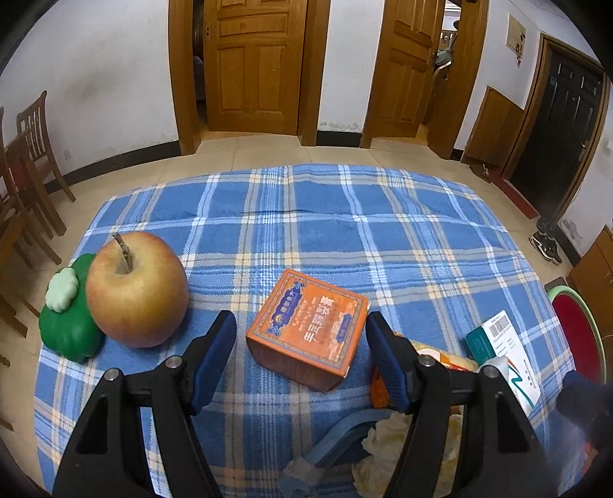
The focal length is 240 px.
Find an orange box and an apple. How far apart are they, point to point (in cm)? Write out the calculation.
Orange box: at (305, 332), depth ≈ 9.9 cm
Apple: at (137, 293), depth ≈ 9.6 cm
Offset in the image plane ≈ 8.6 cm
Depth offset = 9.9 − 9.6 = 0.3 cm
Straight-line distance = √(offset in the image plane² + depth offset²) = √(8.6² + 0.3²) = 8.6 cm
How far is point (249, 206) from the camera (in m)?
0.22
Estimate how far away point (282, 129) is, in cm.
169.2
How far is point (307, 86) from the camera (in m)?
1.31
